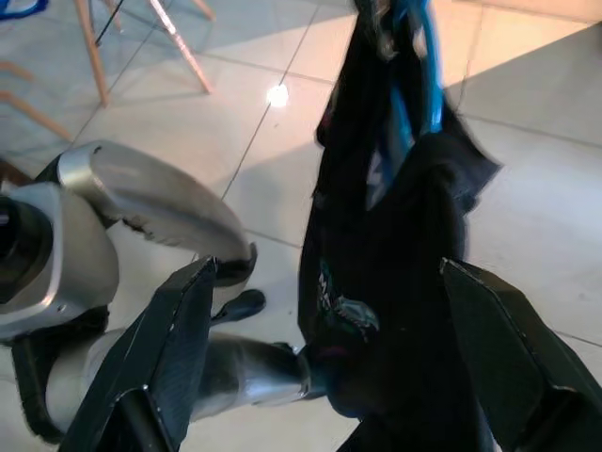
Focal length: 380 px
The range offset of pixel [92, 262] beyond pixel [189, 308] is 8 inches.
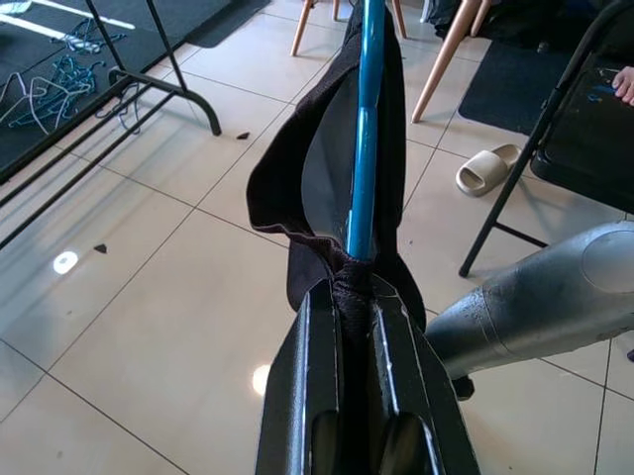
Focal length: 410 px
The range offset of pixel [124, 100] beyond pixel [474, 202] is 12 inches.
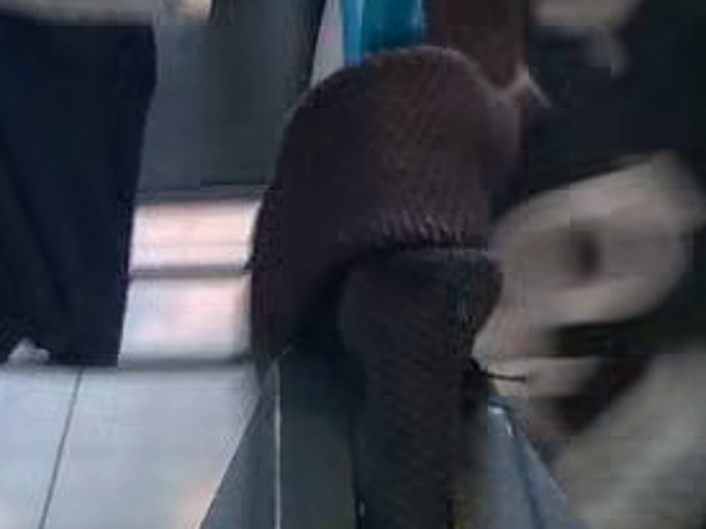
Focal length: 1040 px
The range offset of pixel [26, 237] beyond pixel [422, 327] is 25 inches.
